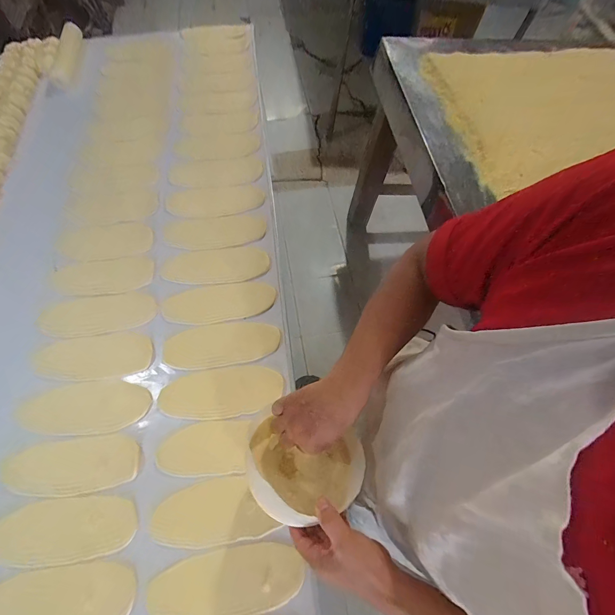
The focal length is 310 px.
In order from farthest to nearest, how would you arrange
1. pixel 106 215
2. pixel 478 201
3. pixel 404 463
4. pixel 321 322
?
pixel 321 322 > pixel 478 201 > pixel 106 215 > pixel 404 463

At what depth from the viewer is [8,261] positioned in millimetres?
742

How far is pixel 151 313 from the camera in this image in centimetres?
64.0

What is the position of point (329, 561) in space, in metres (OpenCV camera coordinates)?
(0.026, 0.299, 0.362)

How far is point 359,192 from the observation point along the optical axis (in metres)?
1.58

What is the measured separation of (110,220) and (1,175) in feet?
1.15

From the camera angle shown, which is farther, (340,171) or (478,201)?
(340,171)

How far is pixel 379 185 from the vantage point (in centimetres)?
152.8

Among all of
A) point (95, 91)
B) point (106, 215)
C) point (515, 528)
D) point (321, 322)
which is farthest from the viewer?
point (321, 322)

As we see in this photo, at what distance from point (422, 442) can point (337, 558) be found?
0.560ft

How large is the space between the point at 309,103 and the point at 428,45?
1449 mm

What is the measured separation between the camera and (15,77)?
922mm

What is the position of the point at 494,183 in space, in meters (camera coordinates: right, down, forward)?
(0.490, -0.325, 0.810)

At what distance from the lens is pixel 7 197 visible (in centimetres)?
76.7

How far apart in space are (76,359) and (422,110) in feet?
3.61

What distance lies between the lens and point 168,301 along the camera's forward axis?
25.63 inches

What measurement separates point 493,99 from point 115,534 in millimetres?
1287

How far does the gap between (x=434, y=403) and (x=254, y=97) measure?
96.4 cm

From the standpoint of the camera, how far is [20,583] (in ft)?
1.53

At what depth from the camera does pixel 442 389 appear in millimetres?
307

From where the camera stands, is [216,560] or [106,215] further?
[106,215]

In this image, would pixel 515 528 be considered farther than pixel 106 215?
No

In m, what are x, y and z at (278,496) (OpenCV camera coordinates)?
(-0.041, 0.263, 0.429)
